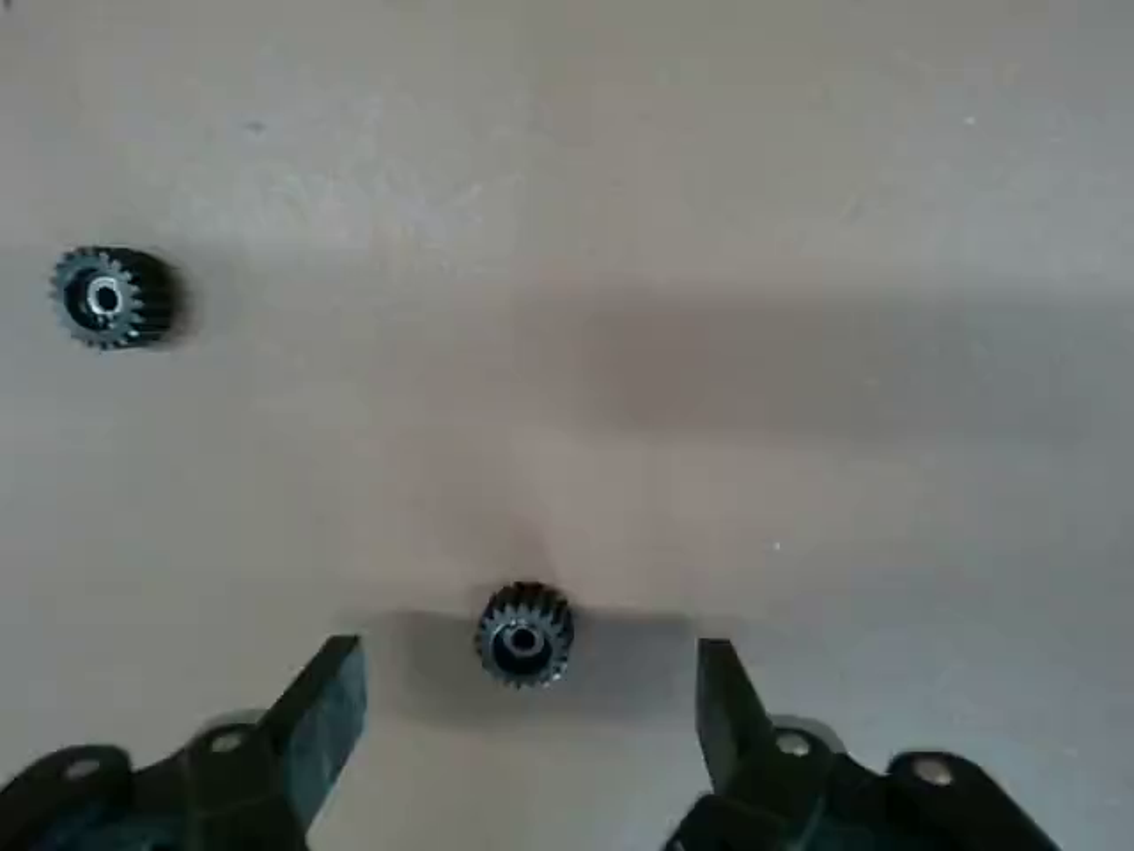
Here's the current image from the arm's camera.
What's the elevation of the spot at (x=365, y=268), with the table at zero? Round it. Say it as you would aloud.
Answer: zero centimetres
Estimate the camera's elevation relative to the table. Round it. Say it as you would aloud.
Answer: fifteen centimetres
